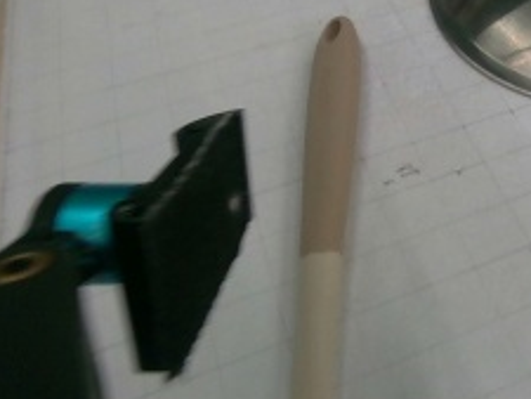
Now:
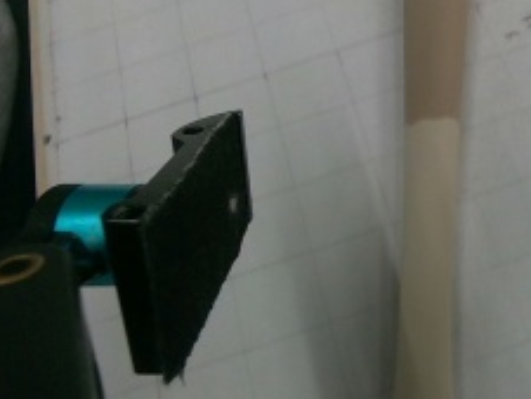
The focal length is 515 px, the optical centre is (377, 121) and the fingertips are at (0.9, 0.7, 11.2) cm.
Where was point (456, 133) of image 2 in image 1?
[340, 264]
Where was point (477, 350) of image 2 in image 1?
out of view
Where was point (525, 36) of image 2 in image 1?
[398, 183]
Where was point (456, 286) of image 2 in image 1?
[339, 394]
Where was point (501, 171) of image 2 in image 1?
[377, 293]
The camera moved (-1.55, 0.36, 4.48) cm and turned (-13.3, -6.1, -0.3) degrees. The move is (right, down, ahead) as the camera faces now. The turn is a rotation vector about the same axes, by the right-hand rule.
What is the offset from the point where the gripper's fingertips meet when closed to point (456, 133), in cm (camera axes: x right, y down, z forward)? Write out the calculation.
In image 1: (340, 264)
Lens distortion: small
Without the rotation = (340, 264) rotated by (13.3, 6.1, 0.3) degrees = (395, 141)
Shift in x = 395 - 456 = -61 px
Pixels from centre = 395 - 377 = 18 px
Depth = (focal length * move right - pixels from centre * move ahead) / shift = (515 * (-1.55) - 18 * 4.48) / (-61) = (-798.25 - 80.64) / (-61) = -878.89 / (-61) = 14.4 cm
Right of the camera = (x - centre x) * depth / focal length = (456 - 377) * 14.4 / 515 = 2.2 cm
Down from the camera = (y - centre y) * depth / focal length = (133 - 121) * 14.4 / 515 = 0.3 cm
Offset = (right, down, depth) - fingertips = (2.2, 0.3, 14.4) - (0.9, 0.7, 11.2) = (1.3, -0.4, 3.2) cm
Is that point where the fingertips would close? no
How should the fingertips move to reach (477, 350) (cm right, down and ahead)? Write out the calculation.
In image 1: out of view, so can't triangulate
Depth by eye ≈ 12.9 cm
Right of the camera = (x - centre x) * depth / focal length = (477 - 377) * 12.9 / 515 = 2.5 cm
Down from the camera = (y - centre y) * depth / focal length = (350 - 121) * 12.9 / 515 = 5.7 cm
Offset = (right, down, depth) - fingertips = (2.5, 5.7, 12.9) - (0.9, 0.7, 11.2) = (1.6, 5.0, 1.7) cm
Is that point where the fingertips would close? no
